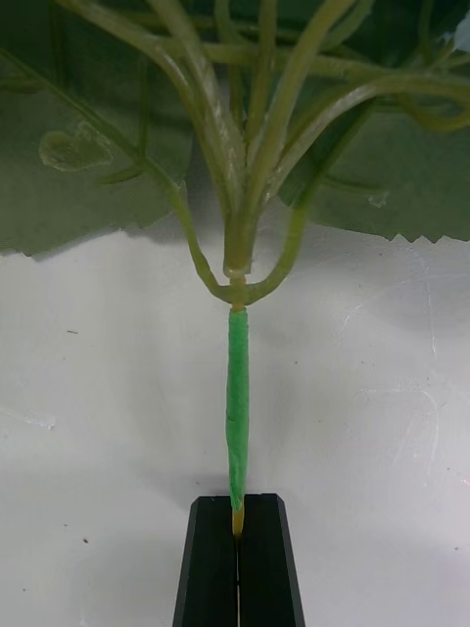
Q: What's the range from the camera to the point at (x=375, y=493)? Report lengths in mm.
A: ~105 millimeters
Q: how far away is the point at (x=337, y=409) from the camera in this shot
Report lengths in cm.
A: ~9.7 centimeters
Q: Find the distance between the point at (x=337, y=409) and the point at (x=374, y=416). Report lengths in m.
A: ~0.010 meters
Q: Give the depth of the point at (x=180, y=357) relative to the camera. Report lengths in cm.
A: ~9.3 centimeters
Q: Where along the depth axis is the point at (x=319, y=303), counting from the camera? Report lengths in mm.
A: ~89 millimeters
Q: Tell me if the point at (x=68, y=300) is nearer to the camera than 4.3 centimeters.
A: No
